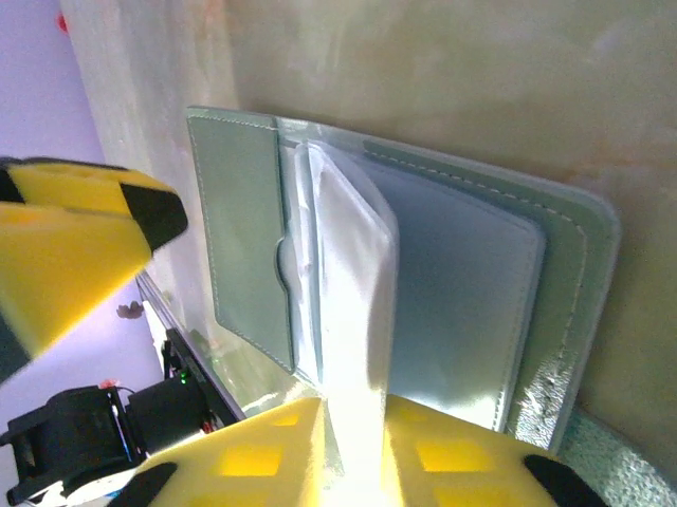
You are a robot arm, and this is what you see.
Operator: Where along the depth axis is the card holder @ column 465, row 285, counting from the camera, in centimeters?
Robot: approx. 8.7 centimeters
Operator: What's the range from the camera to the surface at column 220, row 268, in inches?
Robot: approx. 7.5 inches
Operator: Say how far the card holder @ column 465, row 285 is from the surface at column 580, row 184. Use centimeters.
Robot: approx. 3.1 centimeters
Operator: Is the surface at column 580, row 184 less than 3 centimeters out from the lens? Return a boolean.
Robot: false
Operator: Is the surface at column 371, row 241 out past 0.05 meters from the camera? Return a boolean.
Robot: true
